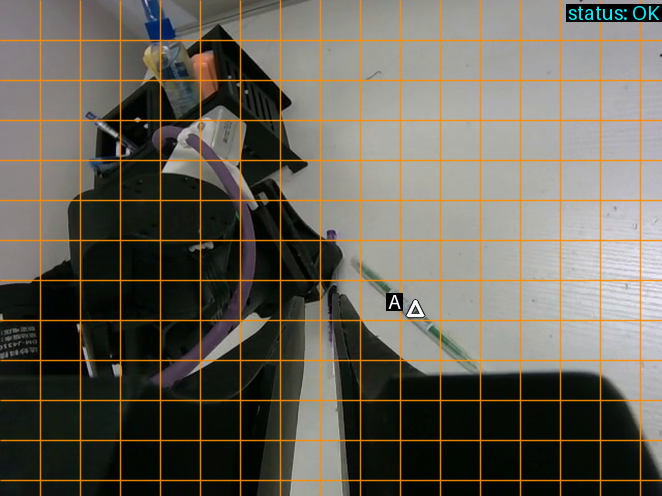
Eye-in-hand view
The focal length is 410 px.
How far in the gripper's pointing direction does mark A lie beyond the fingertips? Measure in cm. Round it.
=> 10cm
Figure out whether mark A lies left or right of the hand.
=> right
